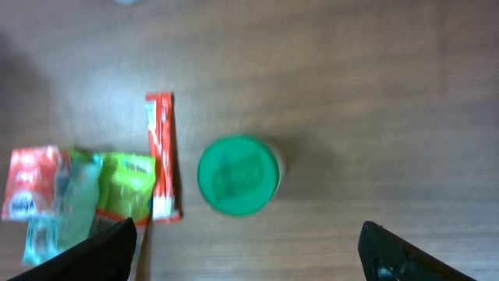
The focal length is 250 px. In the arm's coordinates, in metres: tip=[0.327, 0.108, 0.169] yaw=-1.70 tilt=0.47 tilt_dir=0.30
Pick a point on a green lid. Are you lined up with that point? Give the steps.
Green lid: at (238, 168)
Spot straight below the gripper: (274, 185)
Error right in the picture ≈ -0.028 m
Error up in the picture ≈ 0.012 m
Picture right, in the arm's axes = (cos(yaw), sin(yaw)) = (cos(-1.70), sin(-1.70)) = (-0.129, -0.992)
Picture up, in the arm's axes = (-sin(yaw), cos(yaw)) = (0.992, -0.129)
Move = error right × picture right + error up × picture up = -0.028 × (-0.129, -0.992) + 0.012 × (0.992, -0.129) = (0.016, 0.026) m
New position = tip + move = (0.327, 0.108) + (0.016, 0.026) = (0.343, 0.134) m
Distance to move = √(0.016² + 0.026²) = 0.031 m
Lined up (within 0.02 m)? 0.031 ≥ 0.02, so no
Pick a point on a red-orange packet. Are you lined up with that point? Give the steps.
Red-orange packet: at (165, 213)
Spot straight below the gripper: (274, 185)
Error right in the picture ≈ -0.134 m
Error up in the picture ≈ -0.052 m
Picture right, in the arm's axes = (cos(yaw), sin(yaw)) = (cos(-1.70), sin(-1.70)) = (-0.129, -0.992)
Picture up, in the arm's axes = (-sin(yaw), cos(yaw)) = (0.992, -0.129)
Move = error right × picture right + error up × picture up = -0.134 × (-0.129, -0.992) + (-0.052) × (0.992, -0.129) = (-0.034, 0.140) m
New position = tip + move = (0.327, 0.108) + (-0.034, 0.140) = (0.293, 0.248) m
Distance to move = √((-0.034)² + 0.140²) = 0.144 m
Lined up (within 0.02 m)? 0.144 ≥ 0.02, so no
